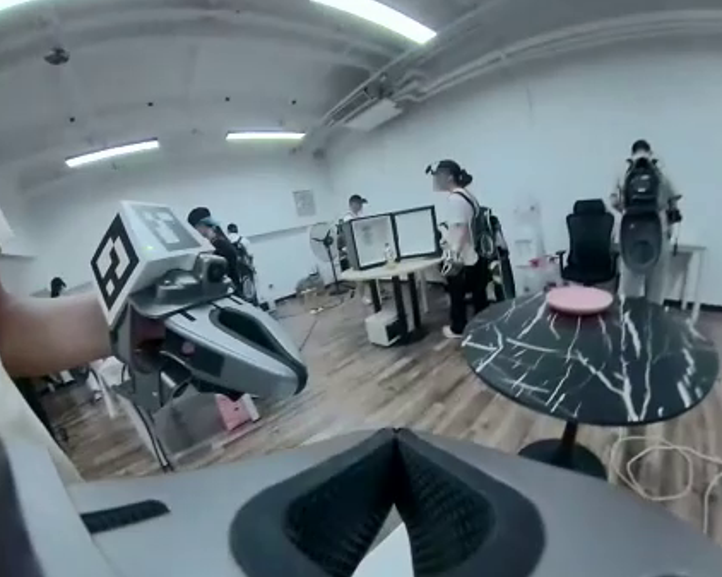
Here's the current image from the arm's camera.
Where in the image can you see any table?
x=597, y=336

